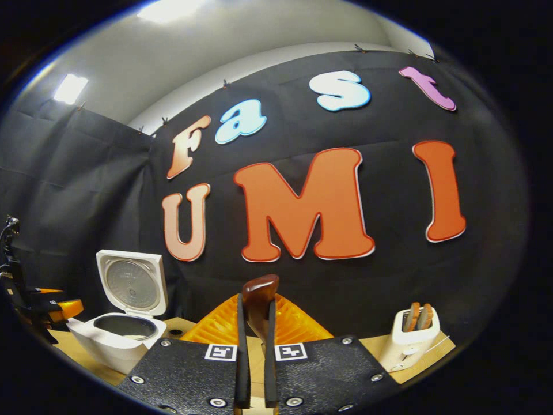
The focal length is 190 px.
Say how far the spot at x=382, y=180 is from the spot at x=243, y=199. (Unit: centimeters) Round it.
The distance from the spot at x=382, y=180 to the spot at x=243, y=199 is 37 centimeters.

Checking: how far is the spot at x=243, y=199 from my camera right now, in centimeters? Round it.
The spot at x=243, y=199 appears at a camera distance of 51 centimeters.

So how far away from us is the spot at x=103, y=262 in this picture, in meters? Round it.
Along the camera's viewing axis, the spot at x=103, y=262 is 0.28 meters out.

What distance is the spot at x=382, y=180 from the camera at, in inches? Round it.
The spot at x=382, y=180 appears at a camera distance of 15 inches.

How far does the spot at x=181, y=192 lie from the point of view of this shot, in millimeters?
The spot at x=181, y=192 is at a depth of 642 millimeters.

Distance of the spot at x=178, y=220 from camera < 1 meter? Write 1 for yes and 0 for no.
1

